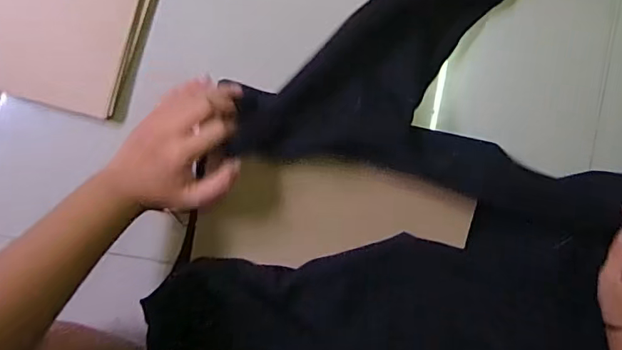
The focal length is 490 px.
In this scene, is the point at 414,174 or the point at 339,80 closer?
the point at 339,80

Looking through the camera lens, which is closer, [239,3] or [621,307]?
[621,307]

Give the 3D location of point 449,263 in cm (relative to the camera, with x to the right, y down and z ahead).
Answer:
(14.3, 9.1, 49.1)

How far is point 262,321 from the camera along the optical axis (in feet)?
1.588

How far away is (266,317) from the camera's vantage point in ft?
1.592

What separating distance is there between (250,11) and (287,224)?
0.732ft

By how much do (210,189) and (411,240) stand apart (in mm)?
203

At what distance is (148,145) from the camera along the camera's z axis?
41.0cm

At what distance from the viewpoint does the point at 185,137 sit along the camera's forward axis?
41.8 centimetres

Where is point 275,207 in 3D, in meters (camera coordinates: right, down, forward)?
(-0.031, 0.030, 0.486)

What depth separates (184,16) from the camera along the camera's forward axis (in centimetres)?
51.0

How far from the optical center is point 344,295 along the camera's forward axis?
484 millimetres

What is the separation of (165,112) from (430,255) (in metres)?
0.281

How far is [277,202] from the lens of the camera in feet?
1.591

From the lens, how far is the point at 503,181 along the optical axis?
18.94 inches

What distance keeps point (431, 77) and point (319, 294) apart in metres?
0.241

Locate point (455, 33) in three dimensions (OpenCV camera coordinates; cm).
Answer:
(15.0, -14.8, 48.8)

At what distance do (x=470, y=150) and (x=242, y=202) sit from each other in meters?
0.227

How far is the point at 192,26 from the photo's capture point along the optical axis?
1.684 ft

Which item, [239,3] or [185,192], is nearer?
[185,192]

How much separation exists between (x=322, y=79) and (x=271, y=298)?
0.216 m
